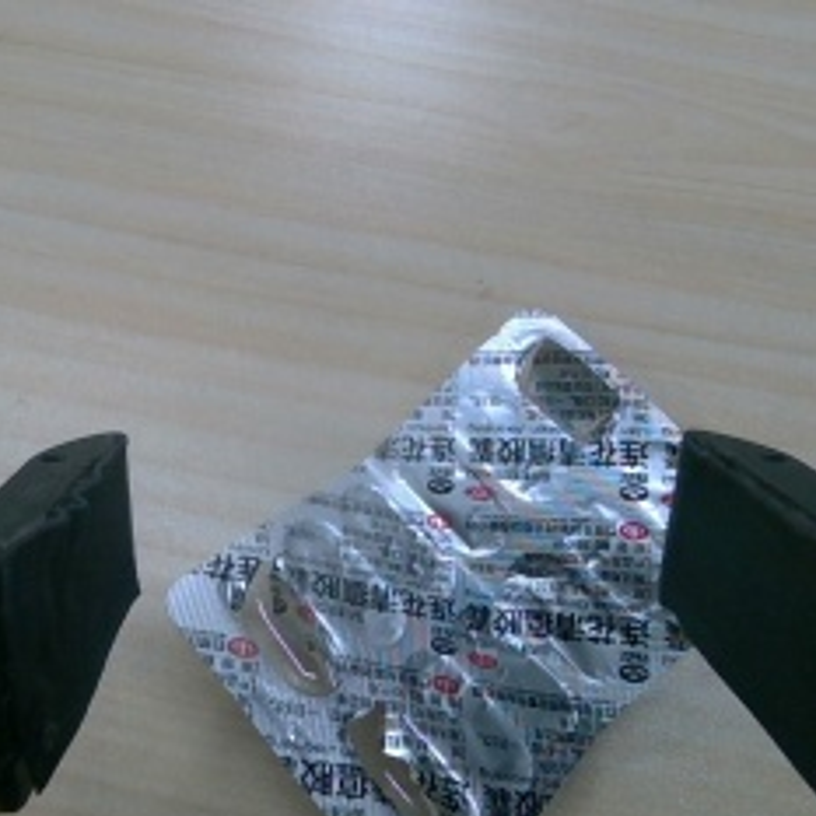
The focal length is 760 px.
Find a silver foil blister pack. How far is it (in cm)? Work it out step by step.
Position in the image: (429, 625)
Edge pixels: (371, 457), (591, 738)
Span in pixels = √((591 - 371)² + (738 - 457)²) = 357 px
Actual span ≈ 5.4 cm
Distance from the camera = focal length · actual span / span in pixels = 760 · 5.4 / 357 = 11.5 cm
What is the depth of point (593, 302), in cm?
15.4
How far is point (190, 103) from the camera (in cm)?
17.4
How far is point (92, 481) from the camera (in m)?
0.08
